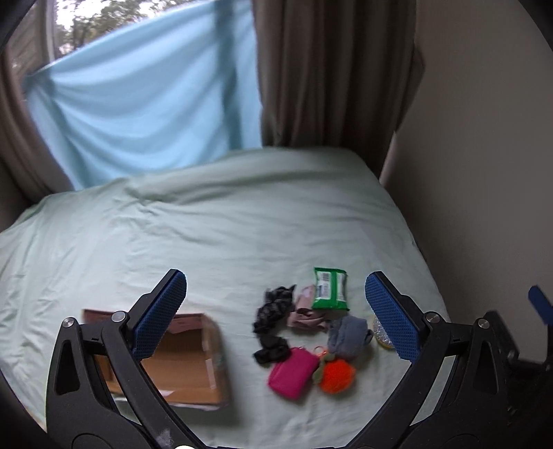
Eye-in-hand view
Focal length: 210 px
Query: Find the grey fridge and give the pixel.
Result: Not in view
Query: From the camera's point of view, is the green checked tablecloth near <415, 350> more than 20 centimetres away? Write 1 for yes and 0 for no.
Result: Not in this picture
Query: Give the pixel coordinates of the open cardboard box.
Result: <187, 363>
